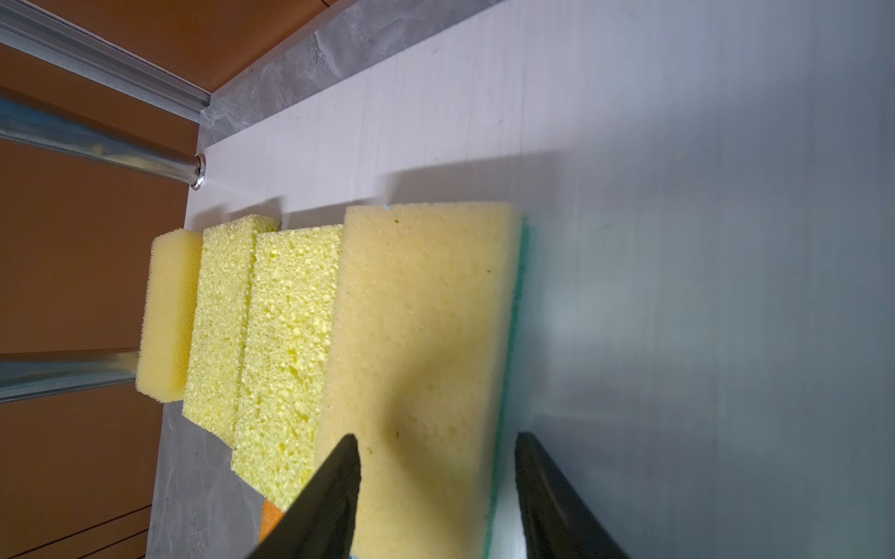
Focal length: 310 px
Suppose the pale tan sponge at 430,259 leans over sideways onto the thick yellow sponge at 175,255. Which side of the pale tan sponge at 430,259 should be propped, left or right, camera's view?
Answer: left
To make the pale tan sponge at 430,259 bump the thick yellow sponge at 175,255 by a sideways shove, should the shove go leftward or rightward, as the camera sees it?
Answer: leftward
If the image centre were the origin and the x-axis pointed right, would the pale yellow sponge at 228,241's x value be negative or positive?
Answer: negative
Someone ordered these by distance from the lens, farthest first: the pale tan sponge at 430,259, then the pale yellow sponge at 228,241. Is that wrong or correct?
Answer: wrong
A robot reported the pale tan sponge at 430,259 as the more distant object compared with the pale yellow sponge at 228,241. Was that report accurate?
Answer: no
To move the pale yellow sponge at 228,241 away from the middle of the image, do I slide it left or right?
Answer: left
